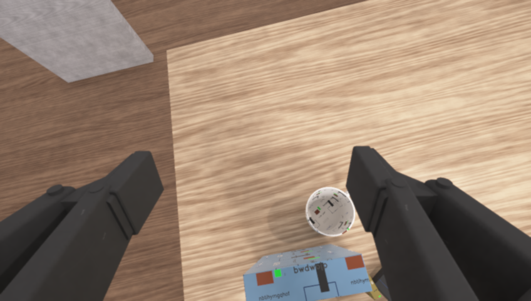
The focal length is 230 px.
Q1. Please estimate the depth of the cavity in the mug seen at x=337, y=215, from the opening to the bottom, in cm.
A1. roughly 9.2 cm

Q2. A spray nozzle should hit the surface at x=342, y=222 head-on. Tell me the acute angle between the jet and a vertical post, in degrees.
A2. roughly 83 deg

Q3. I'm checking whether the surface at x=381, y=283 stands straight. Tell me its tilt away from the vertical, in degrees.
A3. roughly 89 deg

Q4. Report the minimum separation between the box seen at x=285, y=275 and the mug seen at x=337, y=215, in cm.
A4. roughly 1.8 cm

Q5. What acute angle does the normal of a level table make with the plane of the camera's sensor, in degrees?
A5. roughly 70 deg

